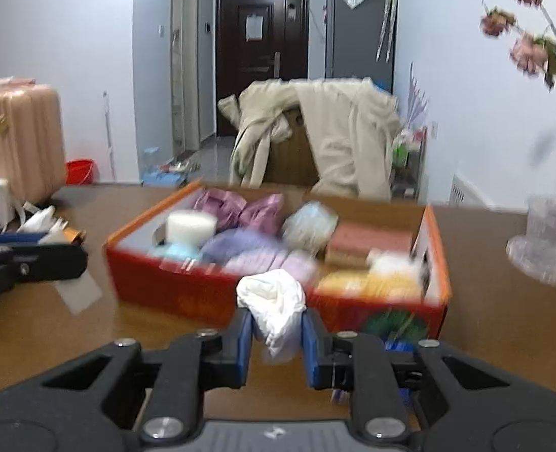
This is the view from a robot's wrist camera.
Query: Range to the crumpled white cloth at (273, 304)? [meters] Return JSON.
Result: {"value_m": 0.136}
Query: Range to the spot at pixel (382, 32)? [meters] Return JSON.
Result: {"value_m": 2.652}
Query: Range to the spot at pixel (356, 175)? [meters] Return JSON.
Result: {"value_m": 1.131}
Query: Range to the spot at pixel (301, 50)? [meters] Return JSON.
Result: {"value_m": 4.344}
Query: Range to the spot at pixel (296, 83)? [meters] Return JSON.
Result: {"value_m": 1.160}
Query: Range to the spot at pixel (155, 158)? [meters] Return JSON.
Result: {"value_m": 3.136}
